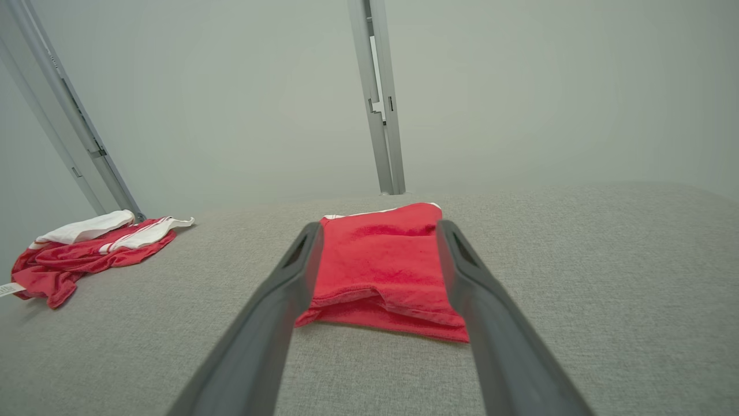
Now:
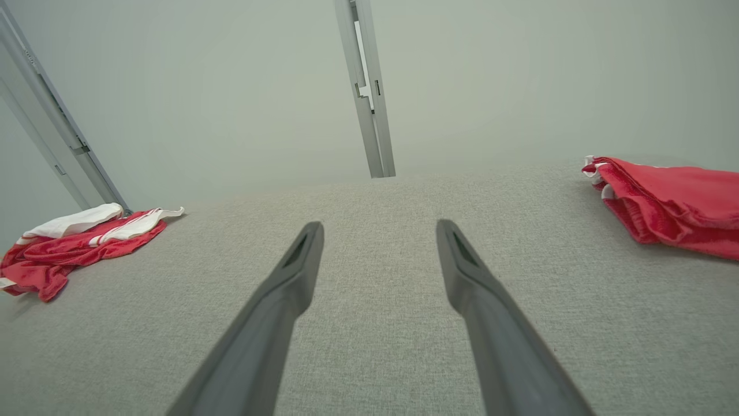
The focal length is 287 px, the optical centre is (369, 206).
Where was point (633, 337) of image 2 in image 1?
[651, 387]
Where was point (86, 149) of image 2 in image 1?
[103, 152]
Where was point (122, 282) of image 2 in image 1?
[129, 293]
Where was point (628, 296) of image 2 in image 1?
[646, 341]
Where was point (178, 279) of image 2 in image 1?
[184, 294]
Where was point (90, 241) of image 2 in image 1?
[100, 249]
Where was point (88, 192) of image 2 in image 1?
[103, 196]
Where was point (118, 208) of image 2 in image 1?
[129, 215]
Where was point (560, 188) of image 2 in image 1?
[576, 216]
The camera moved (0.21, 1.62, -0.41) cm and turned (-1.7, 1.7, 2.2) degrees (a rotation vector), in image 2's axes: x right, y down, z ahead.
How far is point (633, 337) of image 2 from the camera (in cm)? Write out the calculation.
In image 1: (651, 387)
Lens distortion: too large to triangulate
Estimated depth ≈ 19.0 cm
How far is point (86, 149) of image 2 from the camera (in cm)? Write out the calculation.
In image 1: (103, 152)
Lens distortion: too large to triangulate
Estimated depth ≈ 98.8 cm
